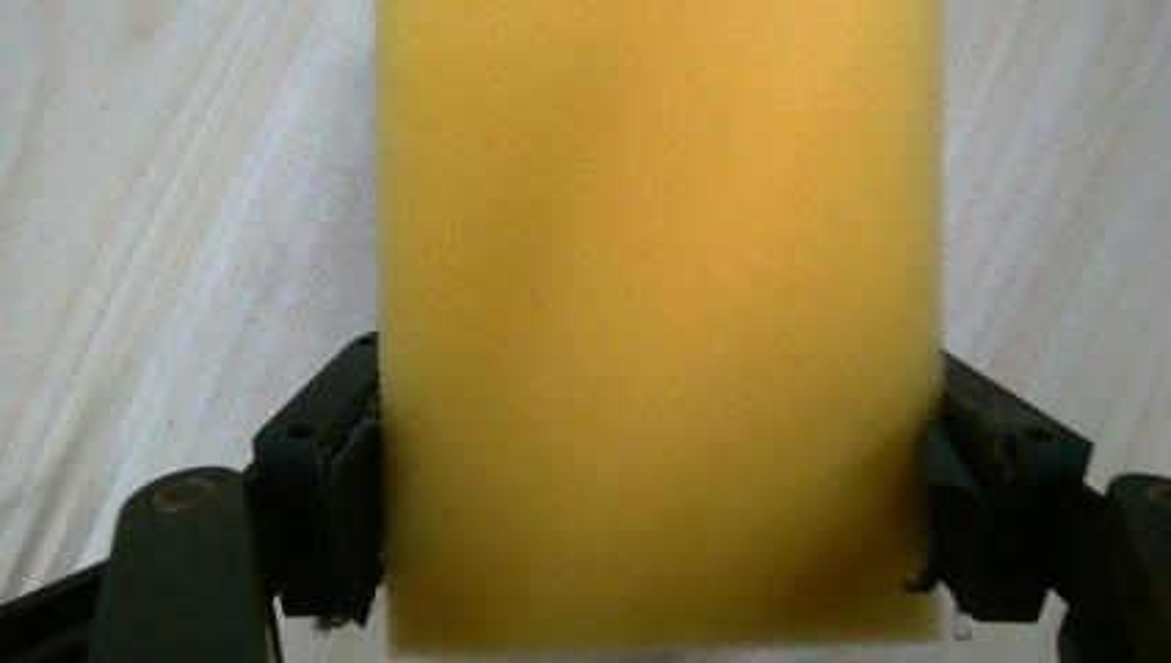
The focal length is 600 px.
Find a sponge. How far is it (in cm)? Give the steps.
Location: (661, 319)
Endpoints: (382, 327), (937, 327)
Size in pixels = 937 - 382 = 555 px
True size ≈ 6.9 cm
Distance = focal length * true size / size in pixels = 600 * 6.9 / 555 = 7.5 cm
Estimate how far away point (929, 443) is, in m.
0.074
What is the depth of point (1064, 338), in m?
0.126
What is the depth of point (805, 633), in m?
0.074
